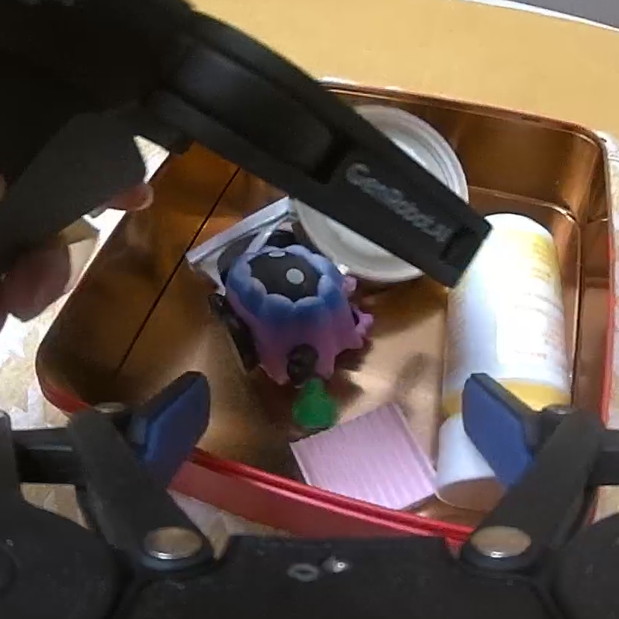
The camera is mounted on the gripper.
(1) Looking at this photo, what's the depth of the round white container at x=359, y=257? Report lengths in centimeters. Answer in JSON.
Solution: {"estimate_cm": 21.9}
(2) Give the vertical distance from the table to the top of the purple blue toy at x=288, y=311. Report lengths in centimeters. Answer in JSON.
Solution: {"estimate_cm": 5.5}
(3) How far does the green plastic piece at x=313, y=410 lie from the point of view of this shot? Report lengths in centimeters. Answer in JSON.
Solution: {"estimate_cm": 20.1}
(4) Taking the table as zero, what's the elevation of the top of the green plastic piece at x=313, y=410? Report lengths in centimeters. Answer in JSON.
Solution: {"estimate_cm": 2.2}
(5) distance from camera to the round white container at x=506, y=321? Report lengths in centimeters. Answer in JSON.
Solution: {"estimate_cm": 18.1}
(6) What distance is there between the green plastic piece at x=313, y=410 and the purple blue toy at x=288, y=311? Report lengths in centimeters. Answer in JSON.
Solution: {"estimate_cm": 4.3}
